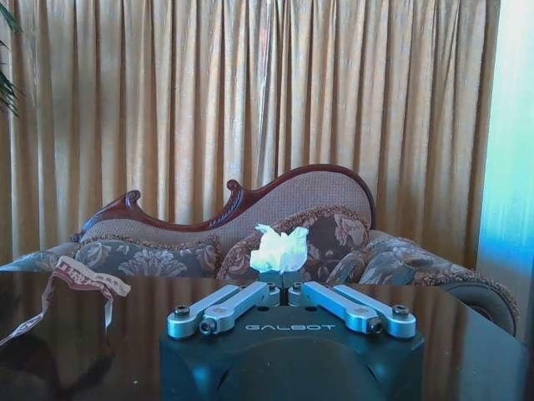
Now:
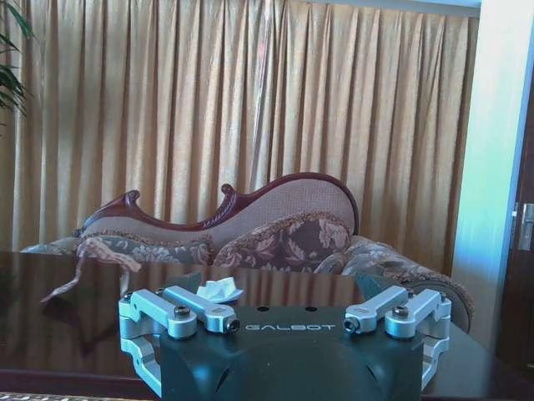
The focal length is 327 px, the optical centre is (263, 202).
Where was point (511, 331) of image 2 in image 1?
out of view
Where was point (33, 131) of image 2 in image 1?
[28, 132]
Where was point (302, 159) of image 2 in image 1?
[311, 151]
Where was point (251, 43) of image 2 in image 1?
[253, 29]
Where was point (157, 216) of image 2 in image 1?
[160, 217]
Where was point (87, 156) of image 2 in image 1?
[85, 156]
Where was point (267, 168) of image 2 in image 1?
[274, 161]
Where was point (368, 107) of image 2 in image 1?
[379, 92]
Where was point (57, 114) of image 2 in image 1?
[52, 114]
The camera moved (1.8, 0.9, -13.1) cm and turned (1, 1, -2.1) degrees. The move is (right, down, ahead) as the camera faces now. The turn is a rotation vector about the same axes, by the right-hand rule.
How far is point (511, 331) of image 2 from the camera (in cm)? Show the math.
Match in image 1: out of view, so can't triangulate
Depth ~ 166.3 cm
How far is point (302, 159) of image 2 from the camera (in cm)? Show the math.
Match in image 1: (311, 151)
Lens distortion: small
Without the rotation = (311, 151) rotated by (-1, -1, 2.1) degrees = (307, 159)
Shift in x = 307 - 302 = 5 px, too small to triangulate
Depth ~ 253.9 cm
